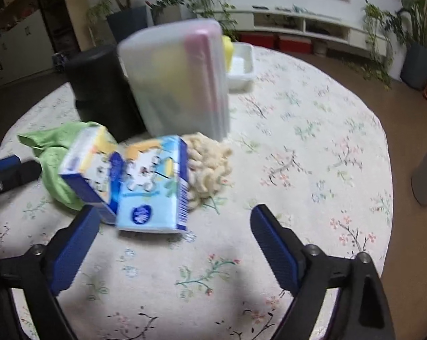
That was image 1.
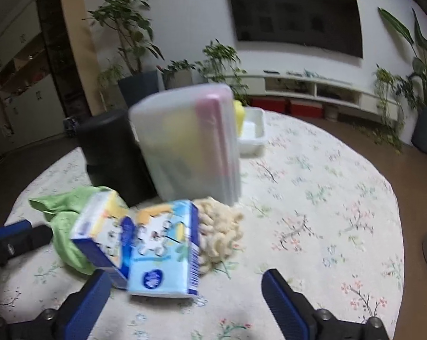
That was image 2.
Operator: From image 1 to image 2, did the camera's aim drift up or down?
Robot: up
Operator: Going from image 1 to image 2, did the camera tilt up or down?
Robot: up
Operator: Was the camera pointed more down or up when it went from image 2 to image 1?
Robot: down
